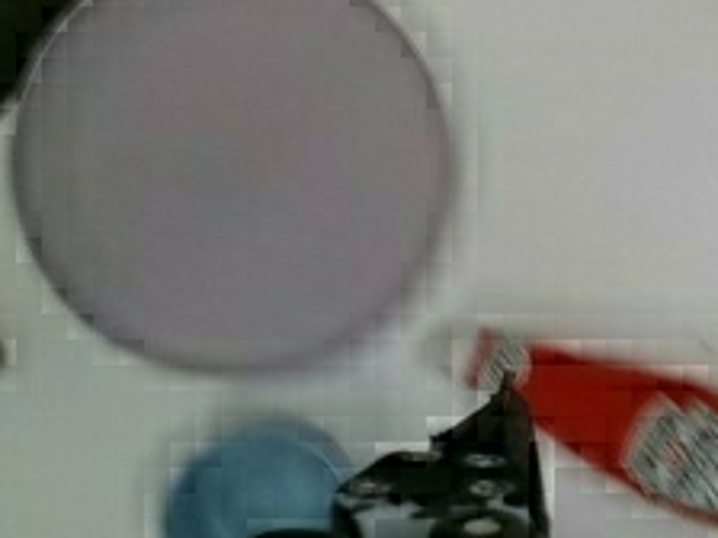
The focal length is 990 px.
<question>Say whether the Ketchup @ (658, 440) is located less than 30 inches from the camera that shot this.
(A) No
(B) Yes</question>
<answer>B</answer>
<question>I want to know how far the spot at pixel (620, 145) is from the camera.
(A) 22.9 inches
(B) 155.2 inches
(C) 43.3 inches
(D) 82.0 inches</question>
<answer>A</answer>
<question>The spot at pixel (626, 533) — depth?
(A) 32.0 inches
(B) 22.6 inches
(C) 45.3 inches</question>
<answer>B</answer>
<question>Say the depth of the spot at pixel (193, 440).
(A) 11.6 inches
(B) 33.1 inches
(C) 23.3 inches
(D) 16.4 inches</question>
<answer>C</answer>
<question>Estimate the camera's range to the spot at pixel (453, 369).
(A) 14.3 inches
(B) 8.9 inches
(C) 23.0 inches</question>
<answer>C</answer>
